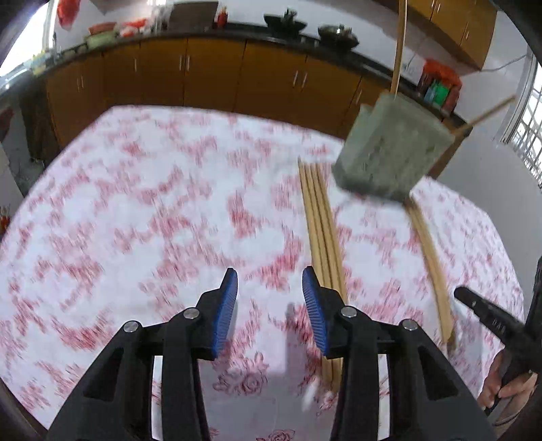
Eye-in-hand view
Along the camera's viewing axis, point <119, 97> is one hundred eleven centimetres out.
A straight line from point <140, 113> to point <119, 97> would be one hundred forty-seven centimetres long.
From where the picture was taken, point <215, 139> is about twenty-eight centimetres away.
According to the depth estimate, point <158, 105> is one hundred twenty-two centimetres from the camera.
